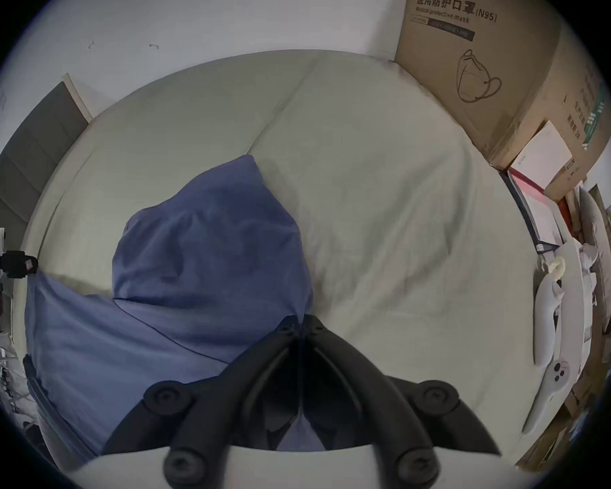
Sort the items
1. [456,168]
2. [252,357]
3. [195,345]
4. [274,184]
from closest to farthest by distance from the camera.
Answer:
[252,357] → [195,345] → [274,184] → [456,168]

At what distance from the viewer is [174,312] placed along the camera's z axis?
4.83 inches

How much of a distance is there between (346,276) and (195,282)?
11.7 cm

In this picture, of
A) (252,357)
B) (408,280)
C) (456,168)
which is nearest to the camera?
(252,357)

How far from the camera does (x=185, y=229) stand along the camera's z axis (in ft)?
0.475

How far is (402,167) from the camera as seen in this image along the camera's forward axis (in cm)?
18.8

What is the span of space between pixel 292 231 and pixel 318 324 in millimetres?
78

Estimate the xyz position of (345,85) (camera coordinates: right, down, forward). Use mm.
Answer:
(78, -301, 278)

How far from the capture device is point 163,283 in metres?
0.128

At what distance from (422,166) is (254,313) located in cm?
23.4

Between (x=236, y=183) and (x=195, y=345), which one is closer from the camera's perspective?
(x=195, y=345)

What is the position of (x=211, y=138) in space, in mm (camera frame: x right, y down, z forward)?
(-119, -135, 203)

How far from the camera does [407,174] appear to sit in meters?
0.183

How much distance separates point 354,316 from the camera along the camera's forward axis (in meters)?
0.128

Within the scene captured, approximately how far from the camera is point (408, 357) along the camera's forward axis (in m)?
0.116

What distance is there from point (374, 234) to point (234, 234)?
0.373 ft

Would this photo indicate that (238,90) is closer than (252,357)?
No

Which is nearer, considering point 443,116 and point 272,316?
point 272,316

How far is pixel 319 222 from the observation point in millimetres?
156

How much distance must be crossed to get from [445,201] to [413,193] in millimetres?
43

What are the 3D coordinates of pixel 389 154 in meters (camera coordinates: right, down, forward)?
(0.098, -0.104, 0.195)

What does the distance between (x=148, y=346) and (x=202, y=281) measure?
3.12 inches

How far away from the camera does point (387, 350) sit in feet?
0.388
